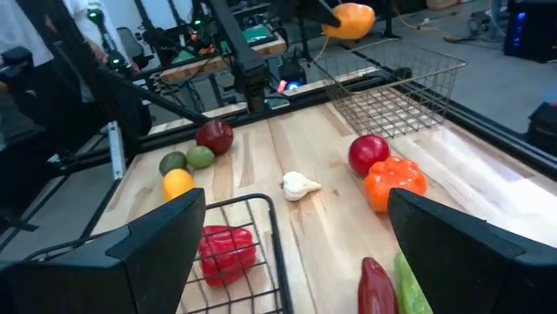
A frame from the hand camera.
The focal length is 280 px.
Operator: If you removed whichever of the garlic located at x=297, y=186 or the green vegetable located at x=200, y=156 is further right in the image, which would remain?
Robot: The green vegetable.
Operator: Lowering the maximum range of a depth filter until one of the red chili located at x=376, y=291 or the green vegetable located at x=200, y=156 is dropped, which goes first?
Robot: The green vegetable.
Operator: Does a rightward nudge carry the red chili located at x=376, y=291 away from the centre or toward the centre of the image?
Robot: Away from the centre.
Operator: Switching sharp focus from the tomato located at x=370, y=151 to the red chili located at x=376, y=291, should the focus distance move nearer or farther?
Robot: Nearer.
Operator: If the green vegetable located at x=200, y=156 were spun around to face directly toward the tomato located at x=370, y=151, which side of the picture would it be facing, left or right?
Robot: Right.
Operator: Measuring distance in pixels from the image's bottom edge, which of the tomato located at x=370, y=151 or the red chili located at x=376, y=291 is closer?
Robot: The red chili.
